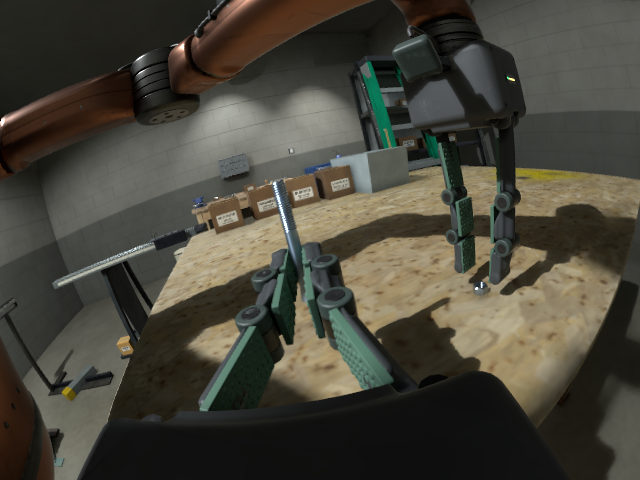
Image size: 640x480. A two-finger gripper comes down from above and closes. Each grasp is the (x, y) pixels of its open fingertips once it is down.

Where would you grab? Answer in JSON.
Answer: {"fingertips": [[462, 290], [497, 291]]}

